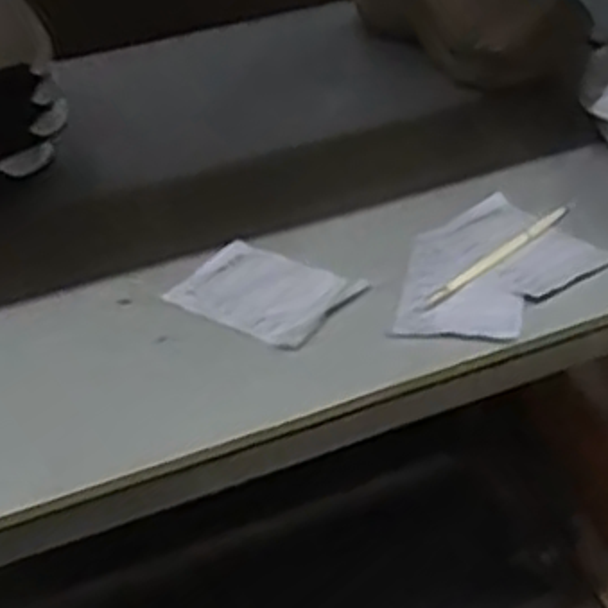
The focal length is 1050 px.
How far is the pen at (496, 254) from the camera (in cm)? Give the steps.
Edges: (423, 305), (568, 209)
True span parallel to the image plane ≈ 12.4 cm
Span in pixels = √((568 - 423)² + (305 - 209)²) = 174 px
Depth = focal length × true span / span in pixels = 1050 × 12.4 / 174 = 74.8 cm
